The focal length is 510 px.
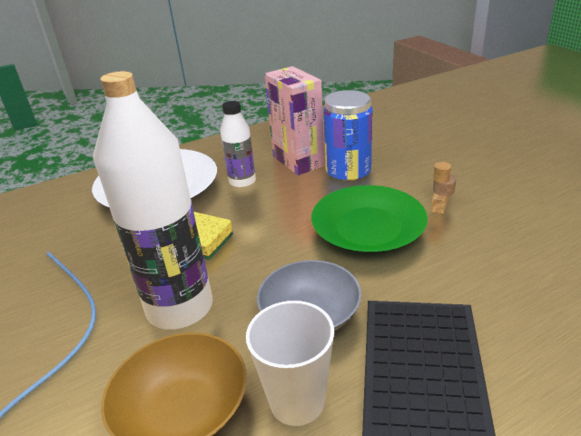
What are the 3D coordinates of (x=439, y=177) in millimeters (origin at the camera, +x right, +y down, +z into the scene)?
(237, -64, 798)

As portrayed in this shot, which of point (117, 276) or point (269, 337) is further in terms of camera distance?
point (117, 276)

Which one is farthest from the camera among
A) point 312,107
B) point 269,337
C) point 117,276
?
point 312,107

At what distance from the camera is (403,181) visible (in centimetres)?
90.9

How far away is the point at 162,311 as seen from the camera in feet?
2.098

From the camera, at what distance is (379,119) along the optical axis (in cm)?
113.1

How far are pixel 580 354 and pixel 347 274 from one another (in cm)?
29.1

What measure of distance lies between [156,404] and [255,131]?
68.5 centimetres

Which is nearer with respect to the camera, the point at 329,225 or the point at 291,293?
the point at 291,293

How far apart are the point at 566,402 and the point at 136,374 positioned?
464mm

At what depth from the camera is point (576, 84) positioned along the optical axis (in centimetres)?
122.3

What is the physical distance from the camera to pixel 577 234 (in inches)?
29.39

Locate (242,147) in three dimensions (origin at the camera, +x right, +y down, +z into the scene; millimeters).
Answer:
(-82, -122, 890)

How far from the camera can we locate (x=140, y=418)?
548mm

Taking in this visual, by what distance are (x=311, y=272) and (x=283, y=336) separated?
16.4 cm

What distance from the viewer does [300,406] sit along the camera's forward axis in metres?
0.504

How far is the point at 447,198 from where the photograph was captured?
0.827 metres
